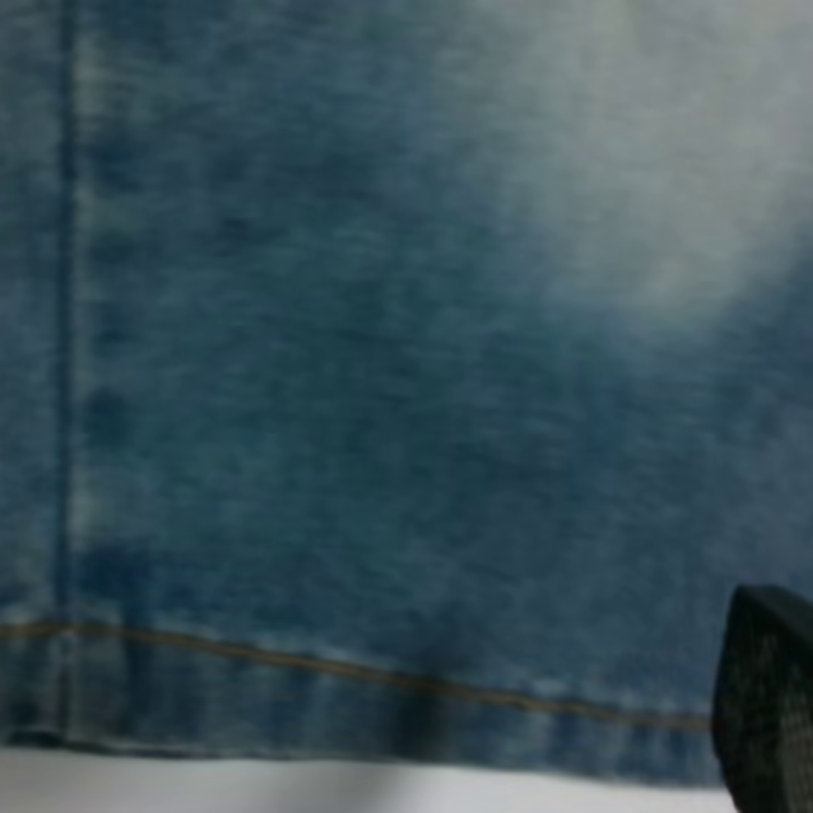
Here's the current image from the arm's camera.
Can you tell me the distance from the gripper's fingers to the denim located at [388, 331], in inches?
2.1 in
